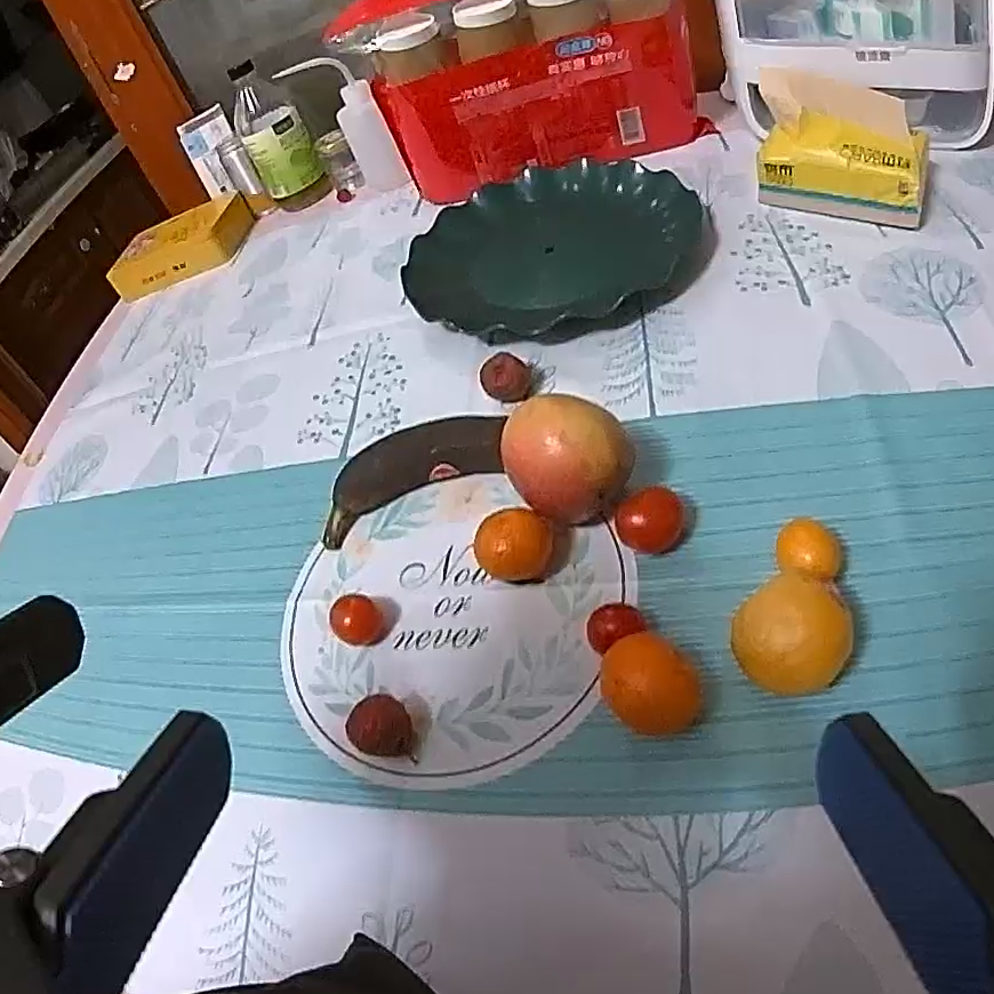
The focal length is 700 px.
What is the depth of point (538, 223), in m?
0.558
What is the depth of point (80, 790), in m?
0.359
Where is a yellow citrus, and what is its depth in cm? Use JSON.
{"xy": [792, 639], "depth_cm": 26.6}
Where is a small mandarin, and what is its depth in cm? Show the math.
Position in the image: (514, 545)
Edge pixels: (474, 539), (555, 551)
Span in pixels = √((555 - 474)² + (551 - 539)²) = 82 px
Physical span ≈ 4.1 cm
Distance = focal length × physical span / span in pixels = 700 × 4.1 / 82 = 35.0 cm
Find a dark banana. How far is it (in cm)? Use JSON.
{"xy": [409, 459], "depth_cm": 40.7}
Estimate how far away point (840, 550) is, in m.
0.303
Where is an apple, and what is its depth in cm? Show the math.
Position in the image: (566, 459)
Edge pixels: (503, 427), (624, 487)
Span in pixels = √((624 - 503)² + (487 - 427)²) = 135 px
Physical span ≈ 6.6 cm
Distance = focal length × physical span / span in pixels = 700 × 6.6 / 135 = 34.2 cm
